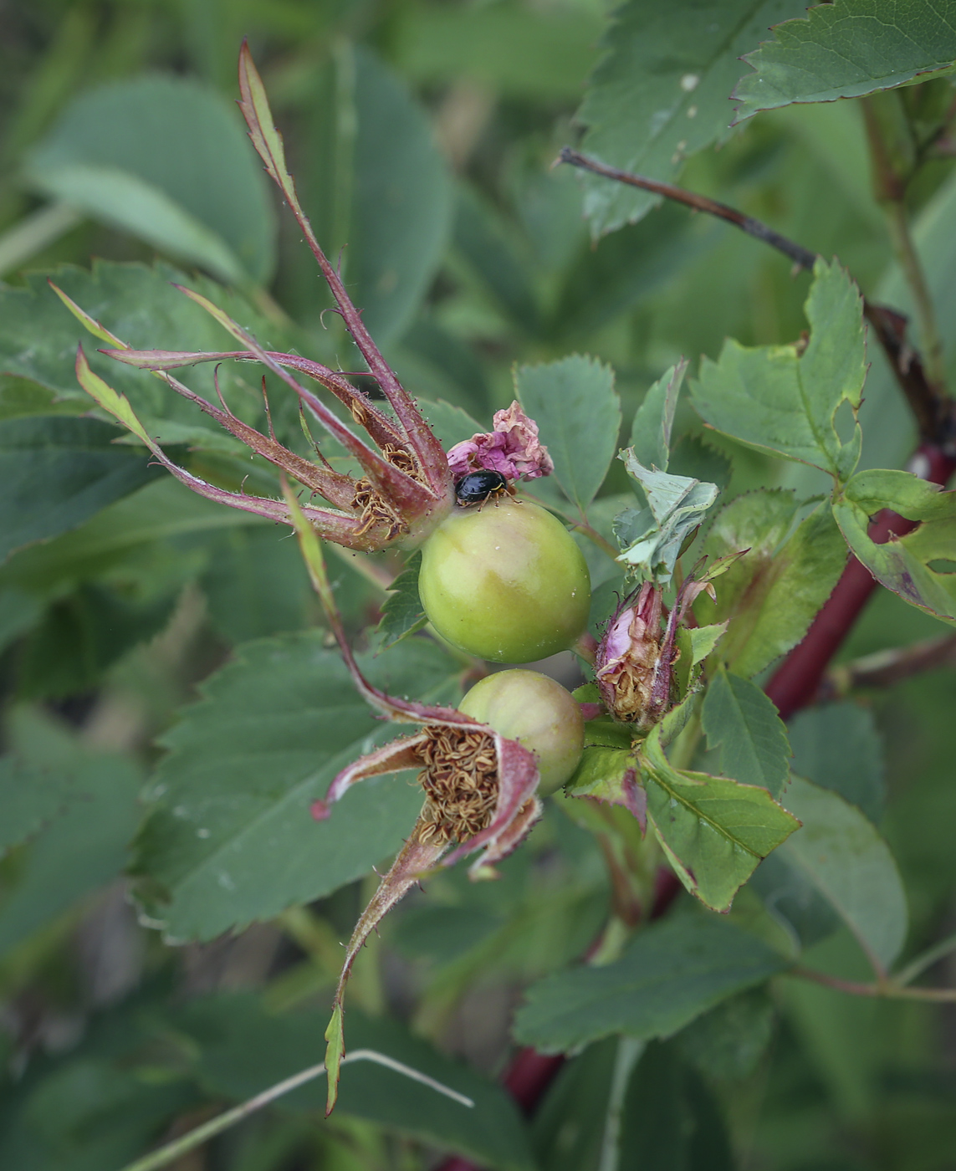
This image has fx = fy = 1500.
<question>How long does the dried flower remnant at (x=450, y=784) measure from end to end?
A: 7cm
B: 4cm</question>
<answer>B</answer>
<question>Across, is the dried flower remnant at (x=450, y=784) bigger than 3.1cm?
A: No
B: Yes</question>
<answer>A</answer>
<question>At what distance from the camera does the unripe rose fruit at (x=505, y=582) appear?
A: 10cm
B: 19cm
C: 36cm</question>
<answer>A</answer>
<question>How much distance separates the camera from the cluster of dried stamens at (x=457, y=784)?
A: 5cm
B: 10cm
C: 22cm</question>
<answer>B</answer>
